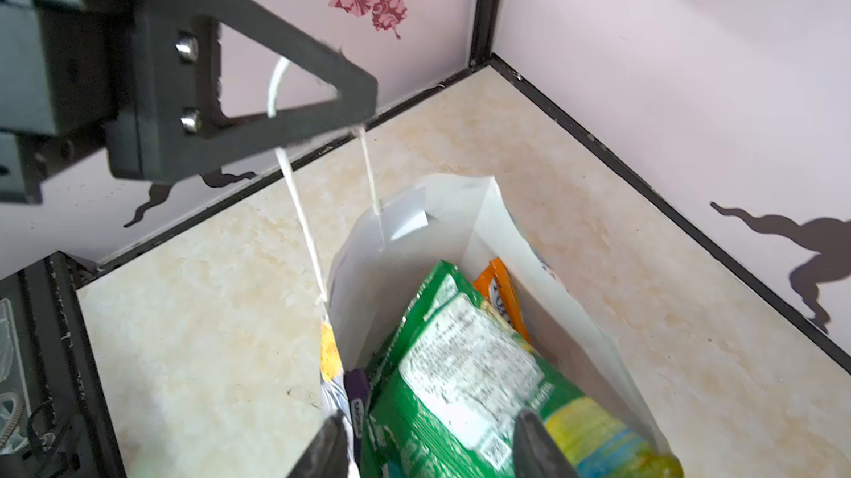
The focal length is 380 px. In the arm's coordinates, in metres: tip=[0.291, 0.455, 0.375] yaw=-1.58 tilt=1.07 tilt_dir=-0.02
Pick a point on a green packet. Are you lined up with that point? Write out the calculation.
Green packet: at (475, 390)
Spot straight below the gripper: (418, 463)
Gap right in the picture ≈ 0.025 m
Gap up in the picture ≈ 0.025 m
Picture right, in the arm's axes = (cos(yaw), sin(yaw)) = (cos(-1.58), sin(-1.58)) = (-0.009, -1.000)
Picture up, in the arm's axes = (-sin(yaw), cos(yaw)) = (1.000, -0.009)
Move = gap right × picture right + gap up × picture up = 0.025 × (-0.009, -1.000) + 0.025 × (1.000, -0.009) = (0.025, -0.025) m
New position = tip + move = (0.291, 0.455) + (0.025, -0.025) = (0.316, 0.430) m
Distance to move = √(0.025² + (-0.025)²) = 0.035 m
Lined up (within 0.02 m)? 0.035 ≥ 0.02, so no
